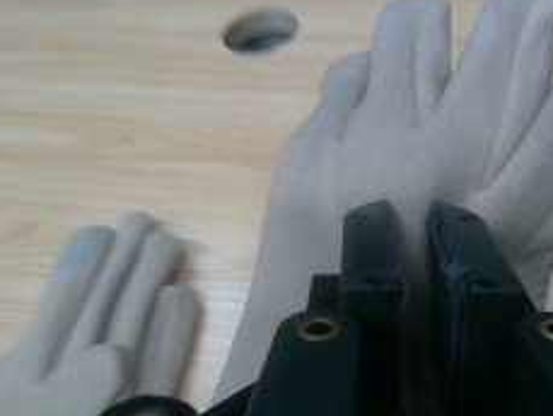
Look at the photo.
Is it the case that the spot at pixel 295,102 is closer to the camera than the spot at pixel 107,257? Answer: no
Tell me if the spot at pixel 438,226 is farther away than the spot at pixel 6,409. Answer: no
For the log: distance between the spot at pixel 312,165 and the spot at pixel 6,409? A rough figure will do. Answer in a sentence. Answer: The estimated distance from the spot at pixel 6,409 to the spot at pixel 312,165 is 0.16 m.
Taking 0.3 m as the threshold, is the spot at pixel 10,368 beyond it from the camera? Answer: no
